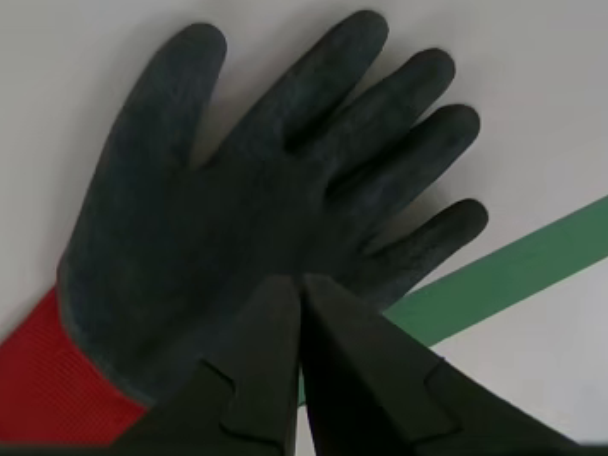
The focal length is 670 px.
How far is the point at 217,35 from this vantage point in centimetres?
25.4

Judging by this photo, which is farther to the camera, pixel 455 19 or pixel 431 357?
pixel 455 19

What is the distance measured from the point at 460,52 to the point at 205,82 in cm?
11.3

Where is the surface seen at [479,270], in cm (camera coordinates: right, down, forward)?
(7.8, 1.9, 31.5)

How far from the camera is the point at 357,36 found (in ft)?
0.863

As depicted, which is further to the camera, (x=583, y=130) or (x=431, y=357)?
(x=583, y=130)

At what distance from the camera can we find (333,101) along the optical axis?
269mm

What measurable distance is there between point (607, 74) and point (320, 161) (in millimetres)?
140

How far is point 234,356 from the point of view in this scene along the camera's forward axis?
7.4 cm

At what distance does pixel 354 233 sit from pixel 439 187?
5.2 cm

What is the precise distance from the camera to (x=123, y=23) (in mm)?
262

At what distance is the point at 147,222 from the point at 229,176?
36 mm

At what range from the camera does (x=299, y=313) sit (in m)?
0.089

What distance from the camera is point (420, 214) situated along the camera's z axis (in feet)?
0.989

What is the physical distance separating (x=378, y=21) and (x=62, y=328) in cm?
18.0

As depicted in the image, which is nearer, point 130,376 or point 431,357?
point 431,357

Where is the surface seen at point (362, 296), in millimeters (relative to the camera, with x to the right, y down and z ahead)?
(23, 27, 278)

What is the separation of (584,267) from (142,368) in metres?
0.205

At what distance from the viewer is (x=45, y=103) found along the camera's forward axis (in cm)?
26.0

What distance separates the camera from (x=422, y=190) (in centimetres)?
28.1

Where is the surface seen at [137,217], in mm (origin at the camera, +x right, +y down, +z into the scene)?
(-64, -4, 250)
